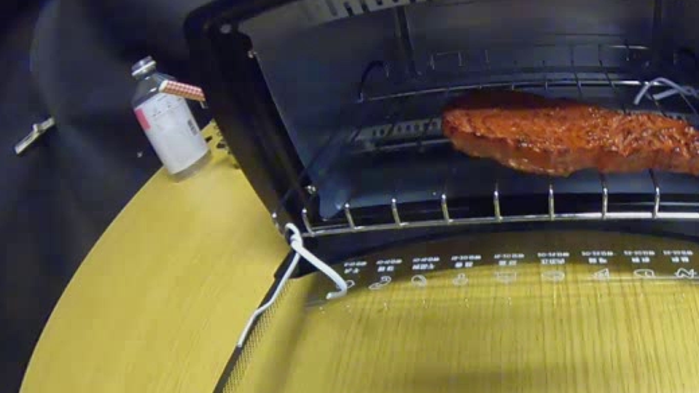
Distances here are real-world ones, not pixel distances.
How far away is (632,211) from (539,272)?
0.205 feet

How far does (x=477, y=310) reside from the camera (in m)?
0.20

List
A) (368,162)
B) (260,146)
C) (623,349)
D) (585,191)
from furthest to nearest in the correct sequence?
(368,162)
(260,146)
(585,191)
(623,349)

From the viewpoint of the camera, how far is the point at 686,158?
0.13m

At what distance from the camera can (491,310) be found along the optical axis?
0.20 m

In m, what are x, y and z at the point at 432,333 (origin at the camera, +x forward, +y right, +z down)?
(0.203, 0.039, 0.076)

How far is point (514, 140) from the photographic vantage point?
0.530 feet

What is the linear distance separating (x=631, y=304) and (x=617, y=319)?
12mm

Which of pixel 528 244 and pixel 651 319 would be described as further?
pixel 528 244

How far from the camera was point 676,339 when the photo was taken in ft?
0.47

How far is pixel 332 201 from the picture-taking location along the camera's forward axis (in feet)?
0.82

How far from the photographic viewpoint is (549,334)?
0.17m

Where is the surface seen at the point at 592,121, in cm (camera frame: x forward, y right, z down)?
(15.8, 9.2, -4.0)

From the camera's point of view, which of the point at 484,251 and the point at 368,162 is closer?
the point at 484,251

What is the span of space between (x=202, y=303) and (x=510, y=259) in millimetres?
220

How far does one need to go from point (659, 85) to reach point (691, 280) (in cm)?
13.6

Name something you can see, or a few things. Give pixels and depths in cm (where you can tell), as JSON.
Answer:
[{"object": "food", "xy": [577, 135], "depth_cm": 15.3}, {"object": "toaster oven door", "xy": [547, 355], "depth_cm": 16.5}, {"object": "small bottle", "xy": [167, 120]}]

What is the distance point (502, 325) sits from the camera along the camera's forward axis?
189 millimetres
